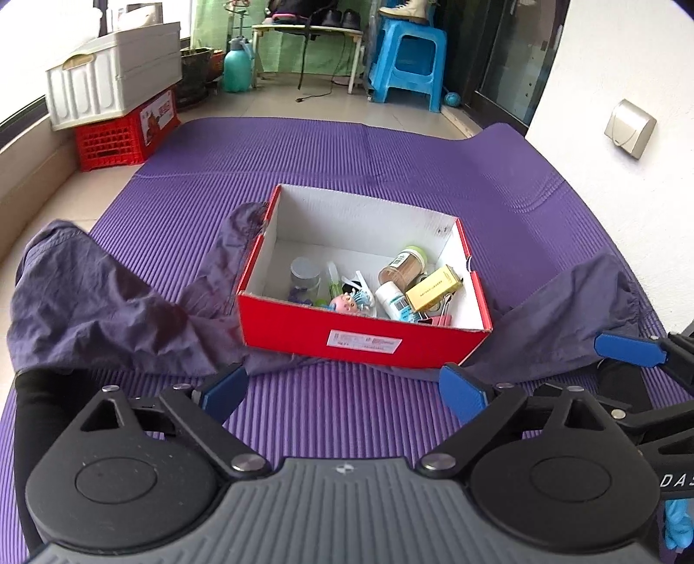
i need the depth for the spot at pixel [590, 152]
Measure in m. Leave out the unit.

0.576

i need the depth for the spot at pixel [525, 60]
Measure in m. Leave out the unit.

1.104

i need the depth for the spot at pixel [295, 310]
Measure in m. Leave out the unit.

0.324

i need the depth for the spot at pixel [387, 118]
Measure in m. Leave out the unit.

1.174

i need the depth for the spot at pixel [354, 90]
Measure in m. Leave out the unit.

1.388

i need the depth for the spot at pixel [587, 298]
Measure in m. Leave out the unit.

0.434

